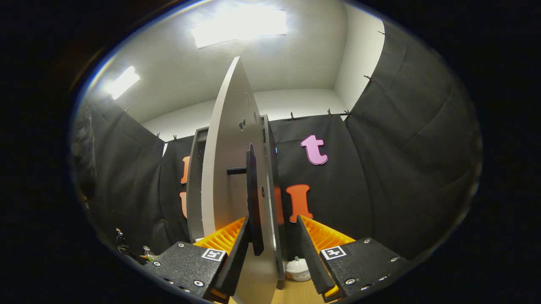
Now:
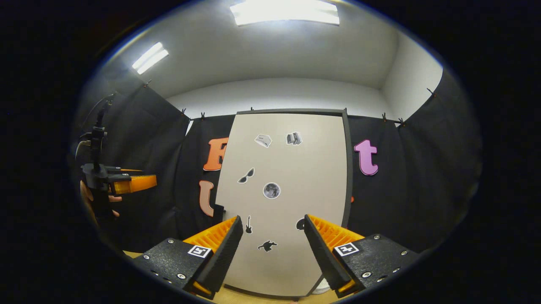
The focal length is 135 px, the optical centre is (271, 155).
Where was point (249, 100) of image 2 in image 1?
hidden
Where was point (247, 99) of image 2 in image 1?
hidden
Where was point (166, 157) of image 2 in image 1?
[146, 175]
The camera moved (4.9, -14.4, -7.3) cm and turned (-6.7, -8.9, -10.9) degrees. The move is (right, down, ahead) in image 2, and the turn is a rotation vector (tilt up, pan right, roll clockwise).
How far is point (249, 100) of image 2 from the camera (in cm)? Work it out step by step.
Same point in image 1: hidden, so can't triangulate
Depth by eye ≈ 203.4 cm
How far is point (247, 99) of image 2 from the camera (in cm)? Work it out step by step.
Same point in image 1: hidden, so can't triangulate
Depth by eye ≈ 204.4 cm
